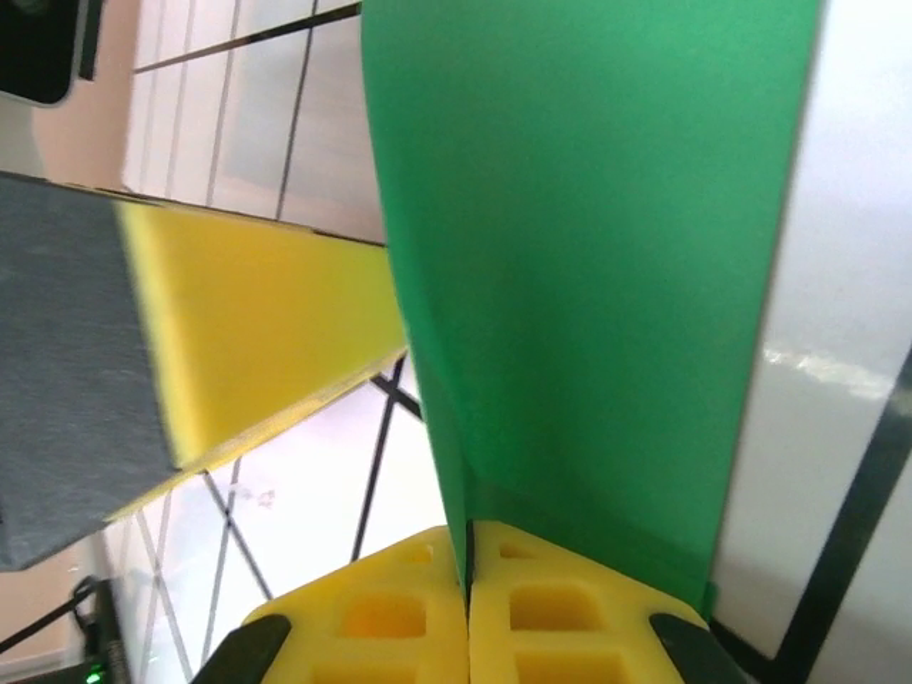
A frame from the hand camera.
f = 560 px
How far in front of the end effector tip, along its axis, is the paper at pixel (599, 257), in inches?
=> 1 in
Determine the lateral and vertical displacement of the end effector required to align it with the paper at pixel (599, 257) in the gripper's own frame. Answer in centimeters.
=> 2 cm to the right, then 4 cm up
